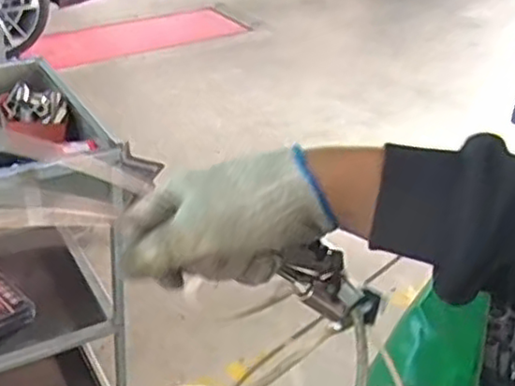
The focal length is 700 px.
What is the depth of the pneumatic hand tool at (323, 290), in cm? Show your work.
Edge pixels: (299, 246), (370, 324)
True size parallel to the image plane ≈ 8.1 cm
Size in the image = √((370 - 299)² + (324 - 246)²) = 105 px
Distance from the camera = focal length × true size / size in the image = 700 × 8.1 / 105 = 54.0 cm
